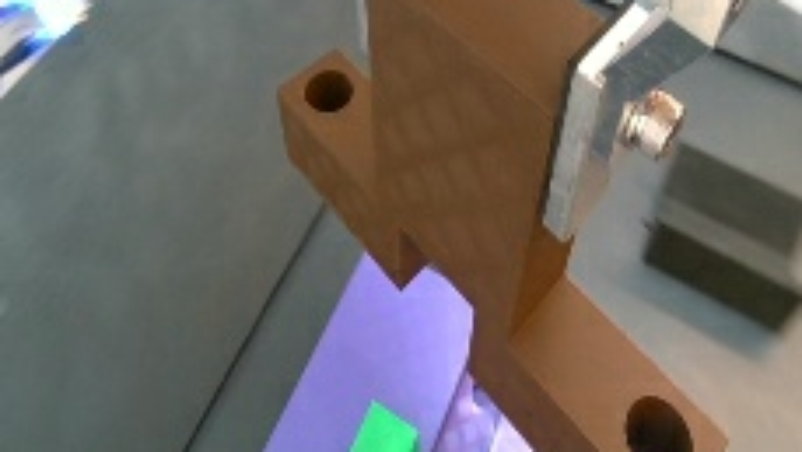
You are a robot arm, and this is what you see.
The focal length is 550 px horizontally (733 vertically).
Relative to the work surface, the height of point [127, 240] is 94 millimeters.
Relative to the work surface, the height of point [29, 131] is 158 millimeters.
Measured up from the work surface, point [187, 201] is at 81 millimeters.
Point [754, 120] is 0 millimeters above the work surface.
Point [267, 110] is 74 millimeters above the work surface.
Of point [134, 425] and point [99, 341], point [134, 425] is lower.
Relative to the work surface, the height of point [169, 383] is 35 millimeters.
